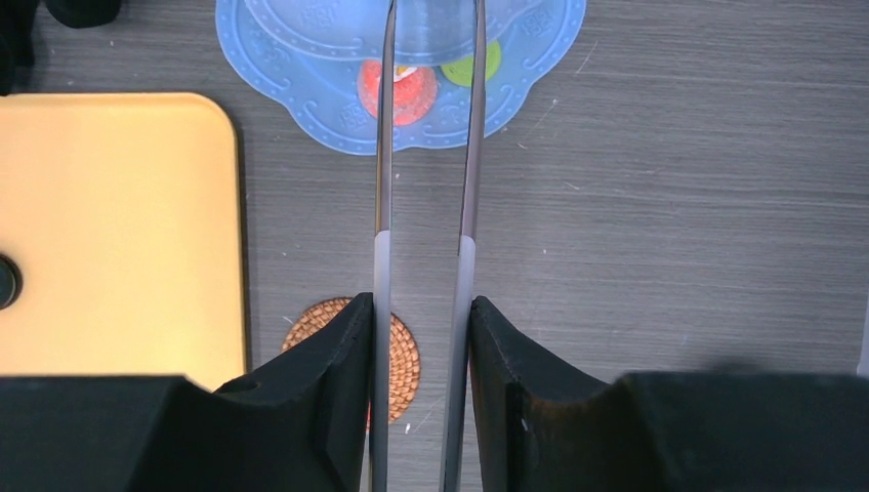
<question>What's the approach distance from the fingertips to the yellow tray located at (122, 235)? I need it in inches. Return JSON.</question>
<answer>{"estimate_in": 5.4}</answer>
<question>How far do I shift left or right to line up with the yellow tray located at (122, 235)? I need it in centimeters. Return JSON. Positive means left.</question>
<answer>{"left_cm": 22.5}</answer>
